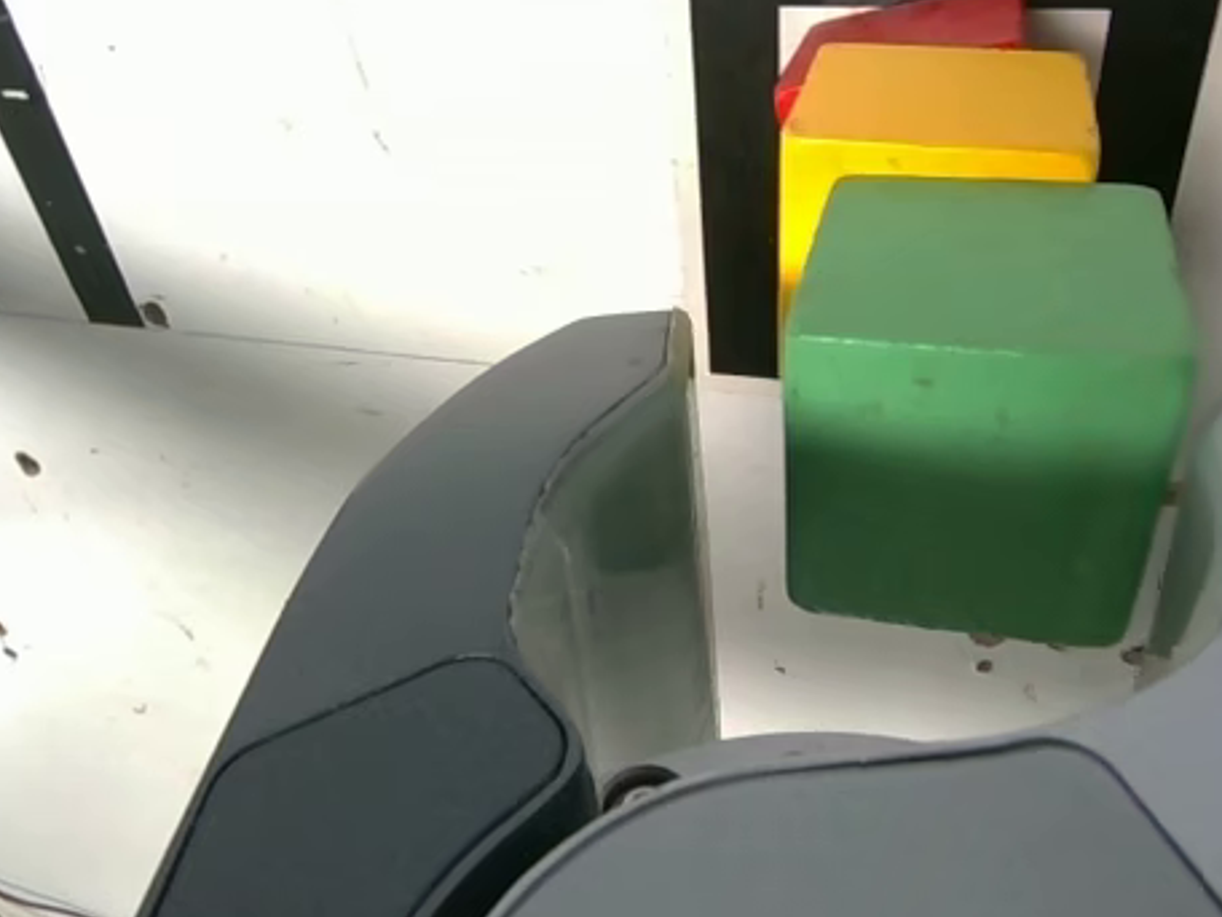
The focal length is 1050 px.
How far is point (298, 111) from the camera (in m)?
0.246
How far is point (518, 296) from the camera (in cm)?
26.1
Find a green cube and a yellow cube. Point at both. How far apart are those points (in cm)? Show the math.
Green cube: at (990, 336), depth ≈ 10.1 cm
Yellow cube: at (883, 111), depth ≈ 14.1 cm
Difference in the image plane ≈ 3.4 cm
Depth difference = 14.1 - 10.1 = 4.0 cm
Distance = √(difference in the image plane² + depth difference²) = √(3.4² + 4.0²) = 5.2 cm
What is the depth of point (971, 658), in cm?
29.6
